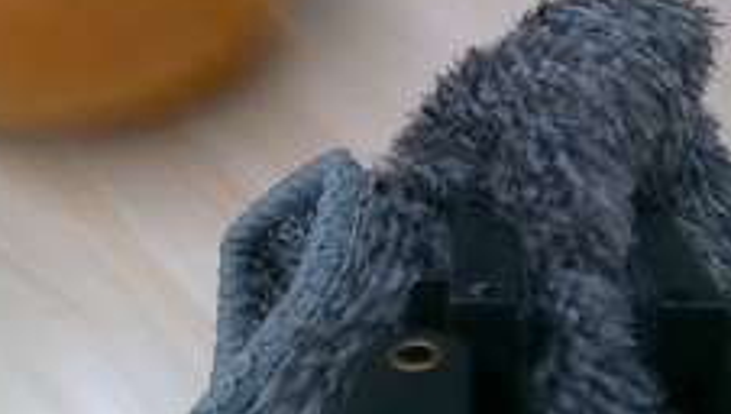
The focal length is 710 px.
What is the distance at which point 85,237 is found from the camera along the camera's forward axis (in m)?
0.197

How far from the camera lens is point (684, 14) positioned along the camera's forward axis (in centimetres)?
9.4

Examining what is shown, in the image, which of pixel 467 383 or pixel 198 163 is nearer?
pixel 467 383

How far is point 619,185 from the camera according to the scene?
85 millimetres

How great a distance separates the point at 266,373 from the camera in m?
0.094

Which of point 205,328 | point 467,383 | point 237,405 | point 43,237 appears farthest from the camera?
point 43,237

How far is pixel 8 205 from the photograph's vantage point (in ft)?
0.682

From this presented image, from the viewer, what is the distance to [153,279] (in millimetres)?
185

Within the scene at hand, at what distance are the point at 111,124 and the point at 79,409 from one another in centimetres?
8.6

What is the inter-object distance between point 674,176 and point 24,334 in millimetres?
155

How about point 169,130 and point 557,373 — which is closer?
point 557,373

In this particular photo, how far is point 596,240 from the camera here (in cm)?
8.1

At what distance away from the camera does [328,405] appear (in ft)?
0.289

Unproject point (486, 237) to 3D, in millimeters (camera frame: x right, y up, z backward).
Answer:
(15, -4, -84)

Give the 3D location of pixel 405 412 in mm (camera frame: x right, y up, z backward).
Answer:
(4, -18, -62)

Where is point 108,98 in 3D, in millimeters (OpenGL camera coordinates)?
(-70, 31, -211)

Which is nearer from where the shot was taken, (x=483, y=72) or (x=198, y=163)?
(x=483, y=72)

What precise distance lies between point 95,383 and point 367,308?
103 mm

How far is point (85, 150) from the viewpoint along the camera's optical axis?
0.215 metres

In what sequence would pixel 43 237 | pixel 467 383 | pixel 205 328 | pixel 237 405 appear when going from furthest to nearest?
pixel 43 237, pixel 205 328, pixel 237 405, pixel 467 383

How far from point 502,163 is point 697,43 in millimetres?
35
